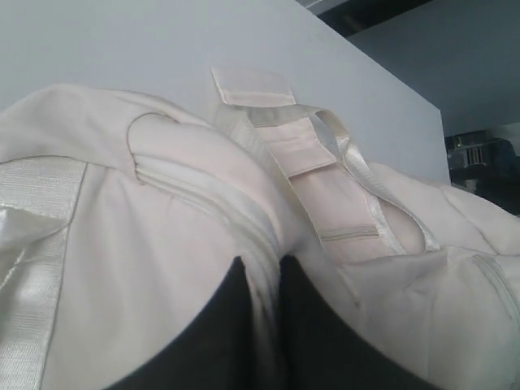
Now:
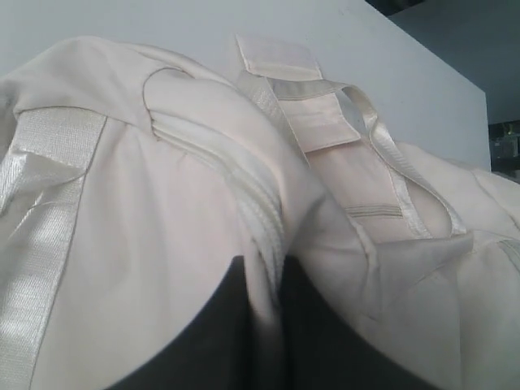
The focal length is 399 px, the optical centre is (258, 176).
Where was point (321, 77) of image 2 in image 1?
[294, 102]
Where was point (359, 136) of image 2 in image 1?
[335, 159]
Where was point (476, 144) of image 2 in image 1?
[435, 157]
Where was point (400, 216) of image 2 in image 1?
[377, 235]
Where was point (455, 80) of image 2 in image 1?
[412, 98]
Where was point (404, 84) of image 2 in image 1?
[368, 104]
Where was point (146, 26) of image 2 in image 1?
[124, 61]
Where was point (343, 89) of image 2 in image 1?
[316, 113]
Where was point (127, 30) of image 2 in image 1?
[106, 66]
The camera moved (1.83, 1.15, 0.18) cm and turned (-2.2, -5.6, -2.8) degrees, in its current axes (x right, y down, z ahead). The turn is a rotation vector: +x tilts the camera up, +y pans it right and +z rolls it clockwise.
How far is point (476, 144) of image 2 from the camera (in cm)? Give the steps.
Same point in image 1: (435, 157)
Lens distortion: small
With the camera's turn undone = (435, 157) rotated by (2.2, 5.6, 2.8) degrees = (486, 150)
Disparity in x = 486 - 476 = 10 px
Pixels from centre = 486 - 258 = 228 px
Depth = (focal length * move right - pixels from centre * move ahead) / disparity = (399 * 1.83 - 228 * 0.18) / 10 = (730.17 - 41.04) / 10 = 689.13 / 10 = 68.9 cm
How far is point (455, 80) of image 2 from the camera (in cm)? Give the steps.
Same point in image 1: (412, 98)
Lens distortion: small
With the camera's turn undone = (412, 98) rotated by (2.2, 5.6, 2.8) degrees = (465, 87)
Disparity in x = 465 - 455 = 10 px
Pixels from centre = 465 - 258 = 207 px
Depth = (focal length * move right - pixels from centre * move ahead) / disparity = (399 * 1.83 - 207 * 0.18) / 10 = (730.17 - 37.26) / 10 = 692.91 / 10 = 69.3 cm
